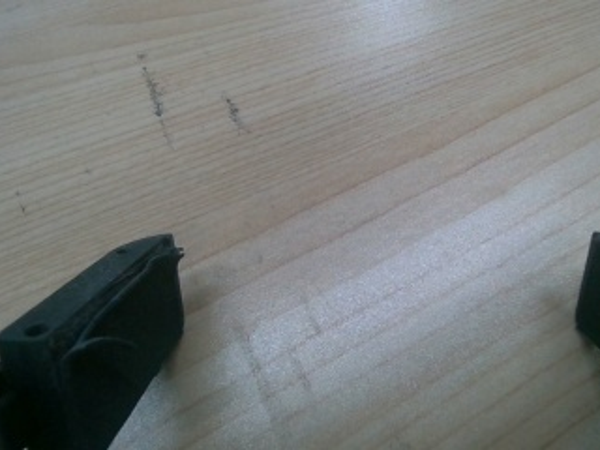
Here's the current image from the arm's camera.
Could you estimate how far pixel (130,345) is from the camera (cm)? Roughly 7 centimetres
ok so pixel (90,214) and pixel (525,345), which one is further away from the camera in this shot Pixel (90,214)
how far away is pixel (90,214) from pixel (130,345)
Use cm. Roughly 6 centimetres
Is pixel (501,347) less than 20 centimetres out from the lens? Yes
